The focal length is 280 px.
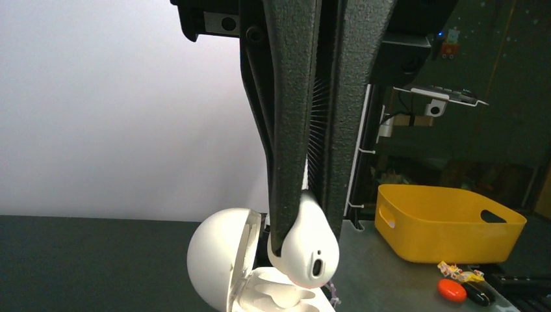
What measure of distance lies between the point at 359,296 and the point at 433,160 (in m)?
2.714

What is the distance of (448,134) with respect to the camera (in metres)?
2.762

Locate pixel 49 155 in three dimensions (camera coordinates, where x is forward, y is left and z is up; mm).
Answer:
(660, 540, 8)

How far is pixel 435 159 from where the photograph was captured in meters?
2.831

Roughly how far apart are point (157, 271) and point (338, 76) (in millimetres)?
581

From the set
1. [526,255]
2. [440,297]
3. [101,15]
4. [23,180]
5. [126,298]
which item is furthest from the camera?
[526,255]

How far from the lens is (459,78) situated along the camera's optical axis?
260.9 centimetres

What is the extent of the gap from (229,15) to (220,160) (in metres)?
0.601

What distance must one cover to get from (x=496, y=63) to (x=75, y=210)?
3.326m

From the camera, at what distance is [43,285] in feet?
1.561

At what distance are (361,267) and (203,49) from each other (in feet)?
1.944

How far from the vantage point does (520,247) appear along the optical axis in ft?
2.488

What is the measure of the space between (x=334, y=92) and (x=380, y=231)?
0.749m

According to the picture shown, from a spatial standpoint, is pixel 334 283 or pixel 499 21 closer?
pixel 334 283

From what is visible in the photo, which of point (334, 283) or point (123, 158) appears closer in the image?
point (334, 283)

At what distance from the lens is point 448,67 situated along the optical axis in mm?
2570

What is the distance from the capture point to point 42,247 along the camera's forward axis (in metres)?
0.567

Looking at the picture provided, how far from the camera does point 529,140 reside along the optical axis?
2877mm

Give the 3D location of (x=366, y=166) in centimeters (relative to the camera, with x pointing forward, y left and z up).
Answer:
(77.2, -24.3, -2.1)

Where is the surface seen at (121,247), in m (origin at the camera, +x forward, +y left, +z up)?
(0.591, 0.330, -0.189)

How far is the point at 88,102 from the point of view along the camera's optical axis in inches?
25.03

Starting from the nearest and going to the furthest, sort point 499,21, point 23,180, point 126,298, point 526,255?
point 126,298 < point 23,180 < point 526,255 < point 499,21

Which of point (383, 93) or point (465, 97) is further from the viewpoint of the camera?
point (383, 93)
